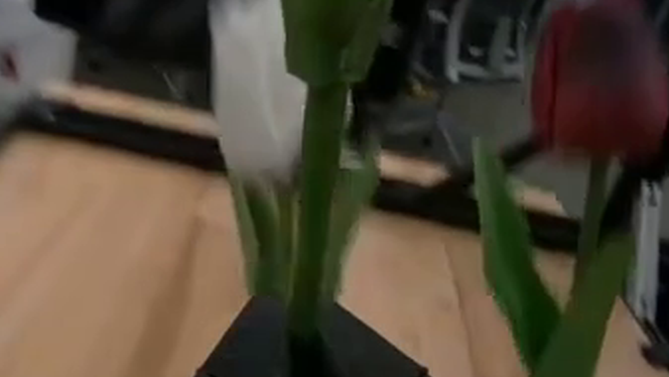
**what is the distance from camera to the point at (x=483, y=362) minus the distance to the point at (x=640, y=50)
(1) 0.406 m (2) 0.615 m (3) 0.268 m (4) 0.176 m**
(1) 0.406 m

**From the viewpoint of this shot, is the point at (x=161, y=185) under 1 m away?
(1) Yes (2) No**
(1) Yes

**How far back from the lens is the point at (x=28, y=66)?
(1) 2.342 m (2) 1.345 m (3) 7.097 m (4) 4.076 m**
(1) 2.342 m

